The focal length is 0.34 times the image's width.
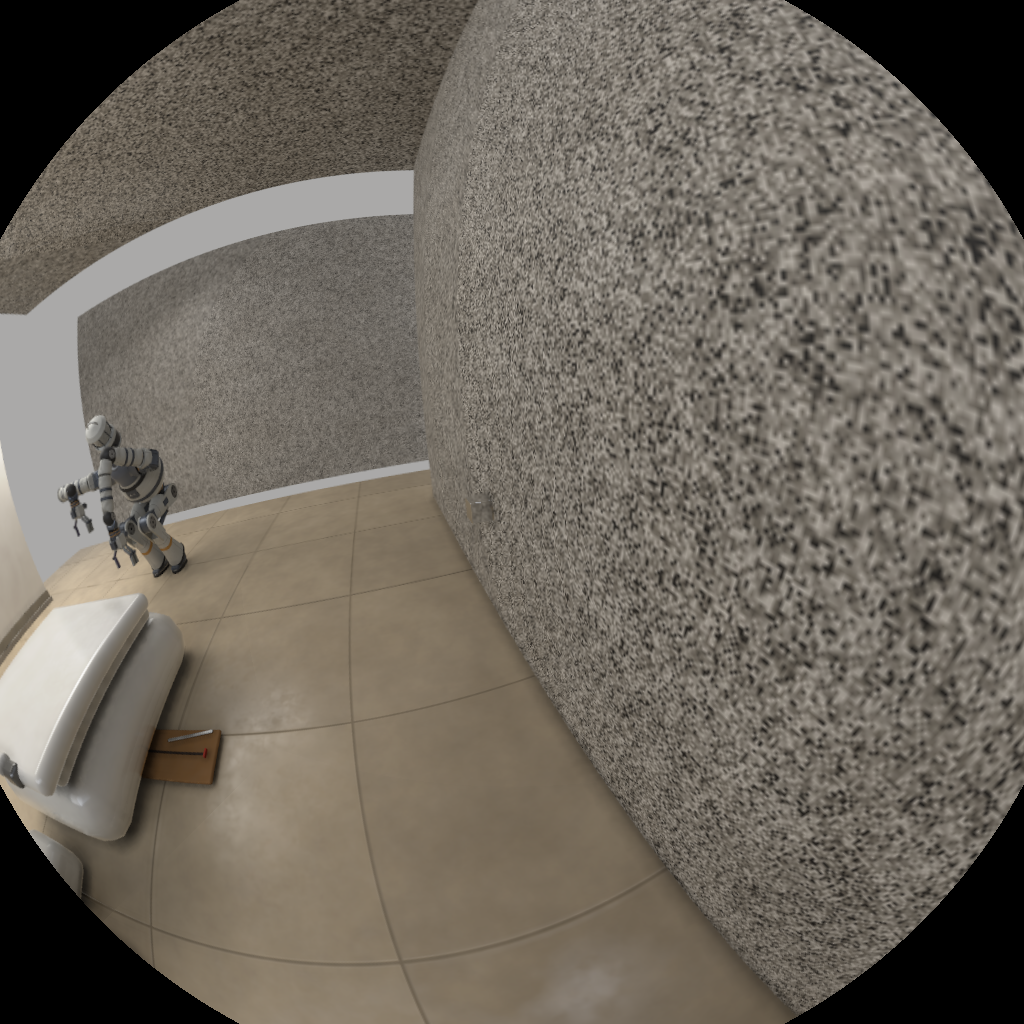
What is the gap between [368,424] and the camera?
2.758 metres

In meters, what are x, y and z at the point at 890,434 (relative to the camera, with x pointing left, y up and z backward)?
(-0.227, 0.046, -0.116)

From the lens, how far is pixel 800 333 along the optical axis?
0.159 meters

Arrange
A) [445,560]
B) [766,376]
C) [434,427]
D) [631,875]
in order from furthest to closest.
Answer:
[434,427] > [445,560] > [631,875] > [766,376]

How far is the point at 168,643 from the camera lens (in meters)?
0.678

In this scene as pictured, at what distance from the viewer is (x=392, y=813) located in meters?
0.495

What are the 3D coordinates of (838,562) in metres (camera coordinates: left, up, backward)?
(-0.226, -0.035, -0.165)

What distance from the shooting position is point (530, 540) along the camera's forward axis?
0.723 m

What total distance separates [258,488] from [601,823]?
10.806 feet

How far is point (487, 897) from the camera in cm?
33.8

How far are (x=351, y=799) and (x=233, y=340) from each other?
321.9cm

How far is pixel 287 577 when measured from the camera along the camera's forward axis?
132.6cm

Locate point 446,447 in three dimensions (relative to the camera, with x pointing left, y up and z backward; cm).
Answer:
(27.8, 27.3, -144.8)

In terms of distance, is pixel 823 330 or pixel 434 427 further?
pixel 434 427

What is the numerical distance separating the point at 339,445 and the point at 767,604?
3.084 m

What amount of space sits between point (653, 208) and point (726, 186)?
3.60 inches

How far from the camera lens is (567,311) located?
422 millimetres

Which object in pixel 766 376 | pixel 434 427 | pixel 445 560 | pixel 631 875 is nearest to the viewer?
pixel 766 376

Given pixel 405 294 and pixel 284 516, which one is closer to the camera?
pixel 284 516

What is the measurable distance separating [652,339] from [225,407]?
3.276 metres

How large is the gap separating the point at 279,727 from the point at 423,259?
1919mm

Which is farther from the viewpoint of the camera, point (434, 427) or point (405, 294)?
point (405, 294)

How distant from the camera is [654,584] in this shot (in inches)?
14.70
